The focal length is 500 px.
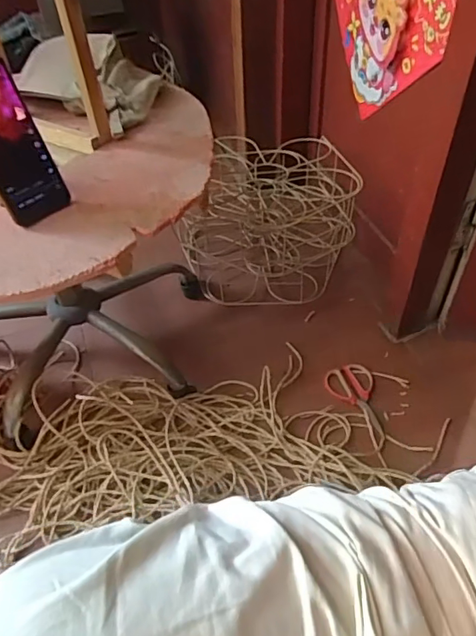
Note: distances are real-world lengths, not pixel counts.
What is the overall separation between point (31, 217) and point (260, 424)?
1.586ft

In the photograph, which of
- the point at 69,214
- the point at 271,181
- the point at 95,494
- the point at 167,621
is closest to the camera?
the point at 167,621

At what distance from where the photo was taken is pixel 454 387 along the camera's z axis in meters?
0.902

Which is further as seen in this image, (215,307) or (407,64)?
(215,307)

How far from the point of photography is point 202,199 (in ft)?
2.224

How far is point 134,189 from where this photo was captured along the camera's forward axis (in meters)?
0.667

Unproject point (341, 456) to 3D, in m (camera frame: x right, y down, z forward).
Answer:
(0.169, 0.227, 0.793)

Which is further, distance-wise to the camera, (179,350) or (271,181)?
(271,181)

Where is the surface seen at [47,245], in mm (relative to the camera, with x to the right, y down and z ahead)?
(-218, -81, 598)

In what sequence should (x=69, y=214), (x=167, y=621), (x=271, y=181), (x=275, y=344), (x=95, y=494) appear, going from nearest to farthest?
1. (x=167, y=621)
2. (x=69, y=214)
3. (x=95, y=494)
4. (x=275, y=344)
5. (x=271, y=181)

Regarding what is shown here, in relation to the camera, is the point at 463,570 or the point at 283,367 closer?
the point at 463,570

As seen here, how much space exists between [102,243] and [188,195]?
0.439 feet

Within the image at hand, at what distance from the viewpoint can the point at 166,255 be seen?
110.3 centimetres

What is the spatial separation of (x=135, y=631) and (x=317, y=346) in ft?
2.659

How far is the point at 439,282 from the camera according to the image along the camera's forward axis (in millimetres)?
942

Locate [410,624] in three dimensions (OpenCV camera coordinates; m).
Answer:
(0.087, 0.156, 0.236)

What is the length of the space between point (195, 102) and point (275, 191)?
381 millimetres

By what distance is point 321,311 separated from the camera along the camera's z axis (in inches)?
41.57

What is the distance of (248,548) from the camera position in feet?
0.846

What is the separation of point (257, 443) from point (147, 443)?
17.9 centimetres

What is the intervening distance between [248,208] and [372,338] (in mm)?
405

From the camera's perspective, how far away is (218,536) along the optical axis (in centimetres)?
26.8

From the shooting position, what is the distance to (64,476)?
2.599 feet
